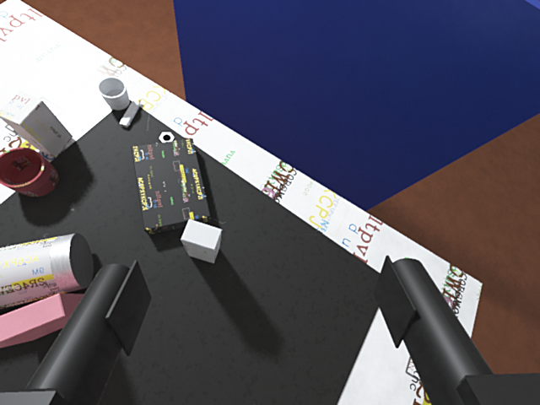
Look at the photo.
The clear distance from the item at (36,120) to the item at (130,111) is 5.5cm.
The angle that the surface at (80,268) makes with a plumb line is 0 deg.
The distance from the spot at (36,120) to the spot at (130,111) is 10.3cm.
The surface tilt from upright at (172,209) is 90 deg.
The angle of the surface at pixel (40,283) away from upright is 51 deg.
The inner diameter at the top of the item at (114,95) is 3.0cm.
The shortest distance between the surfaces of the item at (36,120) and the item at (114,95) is 5.7cm.
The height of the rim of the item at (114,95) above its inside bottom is 2.0cm.
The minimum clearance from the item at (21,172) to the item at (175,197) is 8.4cm.
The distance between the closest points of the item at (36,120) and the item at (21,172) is 0.9cm.
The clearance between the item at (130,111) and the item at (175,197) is 4.1cm.
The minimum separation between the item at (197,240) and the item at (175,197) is 1.9cm.
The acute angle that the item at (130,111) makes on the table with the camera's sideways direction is 75 deg.
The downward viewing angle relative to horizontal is 68 deg.
